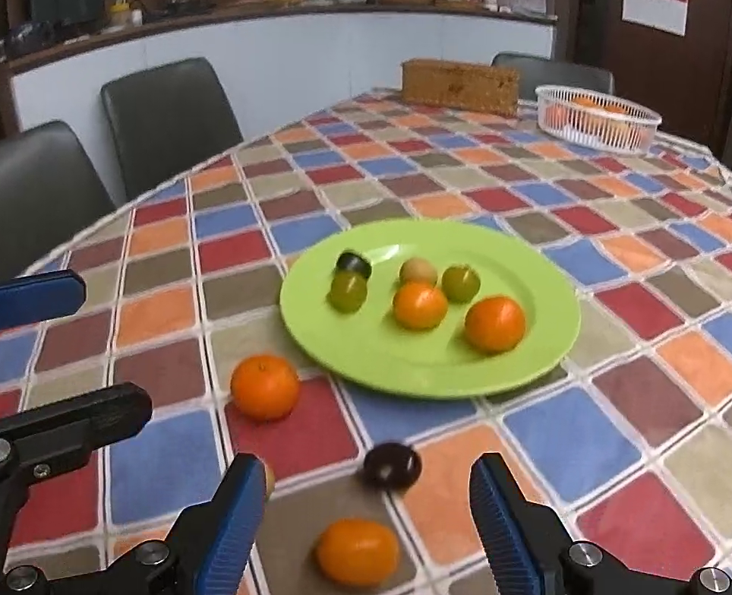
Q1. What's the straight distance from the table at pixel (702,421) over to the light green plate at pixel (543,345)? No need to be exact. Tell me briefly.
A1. They're about 128 millimeters apart.

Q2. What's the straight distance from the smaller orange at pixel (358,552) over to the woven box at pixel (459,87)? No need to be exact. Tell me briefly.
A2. They're about 950 millimeters apart.

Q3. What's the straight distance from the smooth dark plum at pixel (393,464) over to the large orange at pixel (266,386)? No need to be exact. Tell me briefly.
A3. They're about 83 millimeters apart.

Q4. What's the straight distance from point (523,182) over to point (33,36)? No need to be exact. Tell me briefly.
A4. They're about 1057 millimeters apart.

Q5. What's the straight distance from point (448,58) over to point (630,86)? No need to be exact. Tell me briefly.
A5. They're about 960 millimeters apart.

